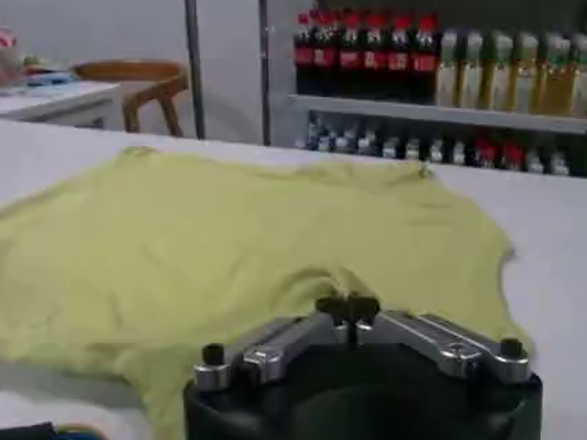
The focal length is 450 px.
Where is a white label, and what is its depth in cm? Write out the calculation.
Pixel: (470, 92)
Edge pixels: (467, 107), (472, 64)
Size in pixels = √((472 - 467)² + (107 - 64)²) = 43 px
Real size ≈ 12.0 cm
Depth = focal length × real size / size in pixels = 450 × 12.0 / 43 = 125.6 cm
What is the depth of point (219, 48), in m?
2.04
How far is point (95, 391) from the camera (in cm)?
26.4
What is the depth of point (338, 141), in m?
1.44
